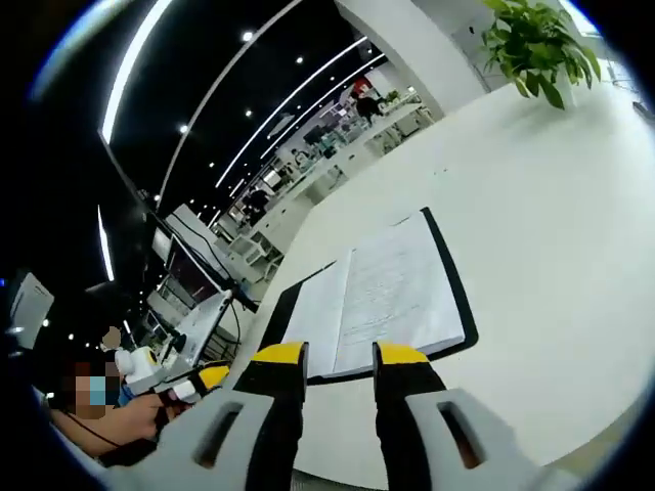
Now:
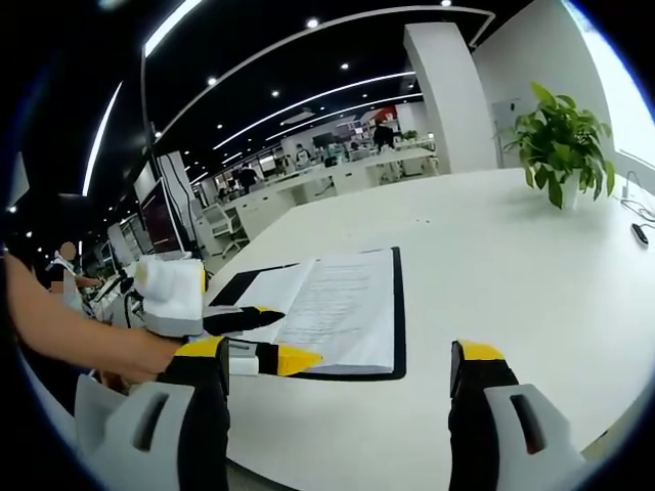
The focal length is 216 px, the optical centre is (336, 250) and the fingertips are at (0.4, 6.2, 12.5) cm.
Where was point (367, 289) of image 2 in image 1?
[412, 262]
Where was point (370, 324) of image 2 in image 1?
[428, 297]
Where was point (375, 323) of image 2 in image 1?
[431, 295]
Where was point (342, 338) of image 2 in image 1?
[404, 321]
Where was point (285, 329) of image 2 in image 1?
[344, 331]
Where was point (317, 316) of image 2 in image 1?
[372, 307]
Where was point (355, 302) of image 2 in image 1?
[404, 279]
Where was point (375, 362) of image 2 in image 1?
[444, 336]
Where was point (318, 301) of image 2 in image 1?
[368, 291]
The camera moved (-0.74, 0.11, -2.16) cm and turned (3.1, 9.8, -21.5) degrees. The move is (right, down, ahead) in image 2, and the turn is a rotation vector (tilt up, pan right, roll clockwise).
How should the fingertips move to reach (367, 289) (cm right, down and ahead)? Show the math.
In image 1: (412, 262)
Lens distortion: small
With the camera's turn undone = (412, 262) rotated by (-3.1, -9.8, 21.5) degrees = (362, 292)
Parallax in x = 362 - 367 = -5 px, too small to triangulate
Depth by eye ≈ 36.9 cm
Right of the camera ≈ 5.5 cm
Down from the camera ≈ 6.9 cm
From the fingertips = (right, down, depth) - fingertips = (5.5, 6.9, 36.9) - (0.4, 6.2, 12.5) = (5.1, 0.7, 24.4) cm
Would the fingertips close on that exact spot? no
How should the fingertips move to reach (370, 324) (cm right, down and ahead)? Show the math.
In image 1: (428, 297)
Lens distortion: small
With the camera's turn undone = (428, 297) rotated by (-3.1, -9.8, 21.5) degrees = (364, 330)
Parallax in x = 364 - 370 = -6 px, too small to triangulate
Depth by eye ≈ 28.9 cm
Right of the camera ≈ 4.9 cm
Down from the camera ≈ 10.5 cm
From the fingertips = (right, down, depth) - fingertips = (4.9, 10.5, 28.9) - (0.4, 6.2, 12.5) = (4.5, 4.3, 16.4) cm
Would the fingertips close on that exact spot? no
